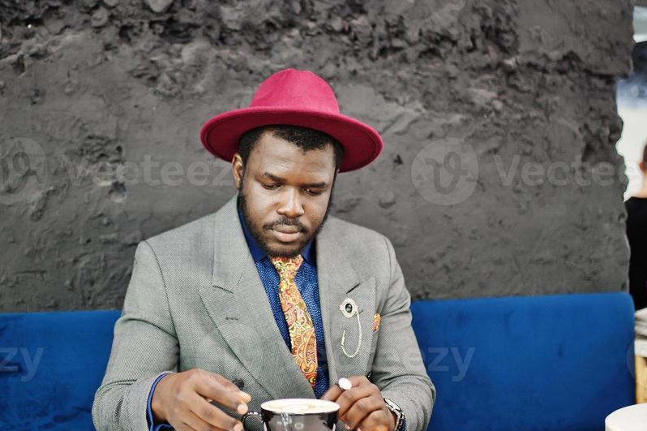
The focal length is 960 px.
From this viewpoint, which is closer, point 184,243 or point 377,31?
point 184,243

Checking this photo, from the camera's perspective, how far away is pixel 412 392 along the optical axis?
6.98 feet

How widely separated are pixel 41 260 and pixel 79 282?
114 mm

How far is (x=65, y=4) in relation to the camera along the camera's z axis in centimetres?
248

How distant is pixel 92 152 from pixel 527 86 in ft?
4.65

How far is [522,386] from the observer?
280 cm

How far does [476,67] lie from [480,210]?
45 cm

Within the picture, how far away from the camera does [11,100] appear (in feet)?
7.95

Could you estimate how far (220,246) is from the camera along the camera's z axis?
216 cm

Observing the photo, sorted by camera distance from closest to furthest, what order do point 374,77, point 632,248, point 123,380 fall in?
point 123,380 < point 374,77 < point 632,248

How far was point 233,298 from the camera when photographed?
6.87ft

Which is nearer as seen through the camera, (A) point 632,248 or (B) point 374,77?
(B) point 374,77

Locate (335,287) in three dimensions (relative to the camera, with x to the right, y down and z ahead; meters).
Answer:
(0.03, 0.17, 2.23)

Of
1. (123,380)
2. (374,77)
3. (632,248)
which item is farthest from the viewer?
(632,248)

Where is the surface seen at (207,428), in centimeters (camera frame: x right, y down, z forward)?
(-20, 37, 168)

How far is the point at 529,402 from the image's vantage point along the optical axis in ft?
9.21

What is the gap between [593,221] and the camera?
3198 millimetres

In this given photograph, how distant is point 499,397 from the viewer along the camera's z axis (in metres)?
2.76

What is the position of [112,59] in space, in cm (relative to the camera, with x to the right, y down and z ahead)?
(-56, -42, 253)

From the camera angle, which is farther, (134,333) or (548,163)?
(548,163)

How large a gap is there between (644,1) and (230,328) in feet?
8.92

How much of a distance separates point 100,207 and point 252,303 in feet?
2.13

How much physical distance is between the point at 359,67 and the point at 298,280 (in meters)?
0.85
